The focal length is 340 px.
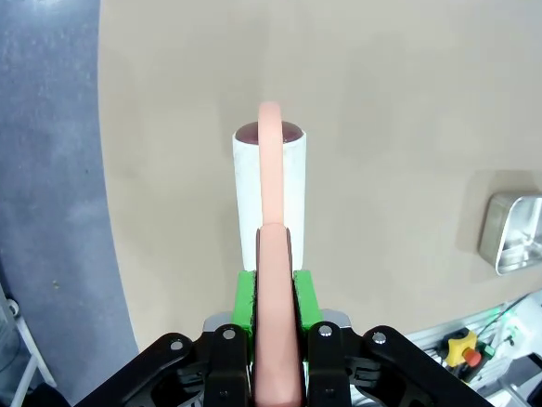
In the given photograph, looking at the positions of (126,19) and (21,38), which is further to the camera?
(21,38)

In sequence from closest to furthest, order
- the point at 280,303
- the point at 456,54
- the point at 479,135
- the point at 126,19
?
1. the point at 280,303
2. the point at 126,19
3. the point at 456,54
4. the point at 479,135

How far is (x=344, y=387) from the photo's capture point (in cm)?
8.1

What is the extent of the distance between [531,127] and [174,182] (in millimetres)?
547

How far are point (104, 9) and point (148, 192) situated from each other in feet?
0.667

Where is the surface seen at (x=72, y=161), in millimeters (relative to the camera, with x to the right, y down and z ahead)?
(-694, -147, 1035)

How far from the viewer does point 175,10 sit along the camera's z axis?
29.3 cm

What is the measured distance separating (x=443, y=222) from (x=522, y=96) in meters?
0.250

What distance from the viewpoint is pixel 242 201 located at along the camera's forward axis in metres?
0.197

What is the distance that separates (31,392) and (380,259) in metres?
1.773

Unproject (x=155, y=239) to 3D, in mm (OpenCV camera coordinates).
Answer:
(-129, 40, 362)

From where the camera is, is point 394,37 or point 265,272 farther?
point 394,37

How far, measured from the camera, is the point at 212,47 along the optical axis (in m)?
0.313

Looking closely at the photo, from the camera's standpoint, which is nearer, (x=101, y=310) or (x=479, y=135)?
(x=479, y=135)

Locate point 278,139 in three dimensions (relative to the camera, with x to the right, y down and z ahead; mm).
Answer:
(4, -31, 163)

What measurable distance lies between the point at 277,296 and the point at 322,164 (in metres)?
0.266

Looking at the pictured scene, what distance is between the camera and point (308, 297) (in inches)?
5.01

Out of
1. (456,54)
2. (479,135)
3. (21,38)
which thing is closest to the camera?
(456,54)

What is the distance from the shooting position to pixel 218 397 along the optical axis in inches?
3.13

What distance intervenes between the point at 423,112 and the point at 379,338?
13.99 inches

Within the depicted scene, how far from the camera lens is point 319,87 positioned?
348mm

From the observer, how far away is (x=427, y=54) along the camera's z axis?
14.08 inches

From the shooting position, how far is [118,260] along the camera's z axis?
36.0 cm
